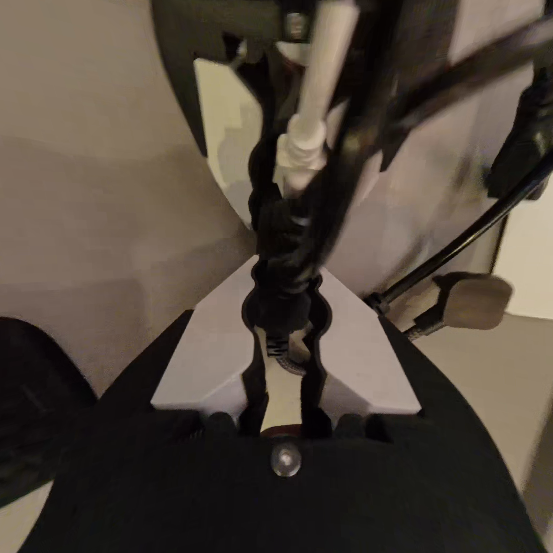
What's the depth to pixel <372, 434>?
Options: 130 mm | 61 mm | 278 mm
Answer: 61 mm
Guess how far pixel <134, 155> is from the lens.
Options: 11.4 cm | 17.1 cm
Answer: 17.1 cm
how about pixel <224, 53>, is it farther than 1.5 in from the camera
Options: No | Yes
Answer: Yes
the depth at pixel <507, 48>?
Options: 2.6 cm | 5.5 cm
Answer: 5.5 cm
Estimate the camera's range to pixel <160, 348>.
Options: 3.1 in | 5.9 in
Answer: 3.1 in
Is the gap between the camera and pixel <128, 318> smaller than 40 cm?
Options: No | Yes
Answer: Yes
